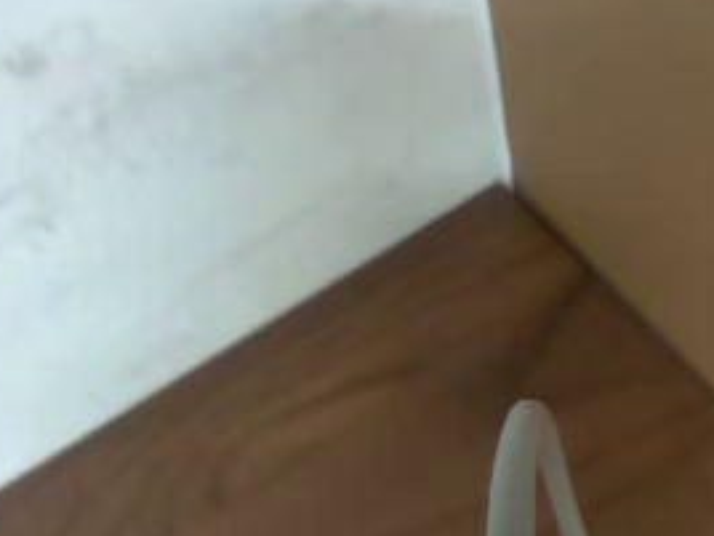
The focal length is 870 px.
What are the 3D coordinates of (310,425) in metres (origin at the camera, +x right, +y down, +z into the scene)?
(-0.018, 0.066, 0.364)

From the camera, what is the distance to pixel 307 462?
35.4 cm

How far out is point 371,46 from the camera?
0.33 m

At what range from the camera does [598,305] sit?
36.6 centimetres

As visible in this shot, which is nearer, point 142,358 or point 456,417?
point 456,417

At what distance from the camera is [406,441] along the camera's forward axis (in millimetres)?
349

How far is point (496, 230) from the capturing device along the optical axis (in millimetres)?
401

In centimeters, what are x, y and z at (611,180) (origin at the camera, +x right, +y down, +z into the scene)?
(9.7, -3.4, 32.1)

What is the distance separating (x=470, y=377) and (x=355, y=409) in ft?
0.16

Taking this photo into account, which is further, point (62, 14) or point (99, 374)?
point (99, 374)

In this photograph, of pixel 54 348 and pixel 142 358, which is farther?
pixel 142 358

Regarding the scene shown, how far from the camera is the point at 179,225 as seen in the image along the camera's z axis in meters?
0.34

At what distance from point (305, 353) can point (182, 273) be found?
64 mm

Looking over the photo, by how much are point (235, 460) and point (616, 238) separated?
0.591 ft

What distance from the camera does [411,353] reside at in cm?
37.2

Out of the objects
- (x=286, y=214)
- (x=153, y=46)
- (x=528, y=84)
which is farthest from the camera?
(x=286, y=214)

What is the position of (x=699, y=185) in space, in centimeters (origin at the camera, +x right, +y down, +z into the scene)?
(11.0, -2.7, 26.6)

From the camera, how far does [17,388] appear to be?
350 millimetres

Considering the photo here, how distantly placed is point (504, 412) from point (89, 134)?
182 millimetres

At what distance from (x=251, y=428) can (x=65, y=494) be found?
7.9 centimetres

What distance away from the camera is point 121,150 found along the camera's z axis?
0.31 m

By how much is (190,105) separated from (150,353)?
4.55 inches

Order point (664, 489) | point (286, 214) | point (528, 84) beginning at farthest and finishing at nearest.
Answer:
point (286, 214) > point (528, 84) > point (664, 489)
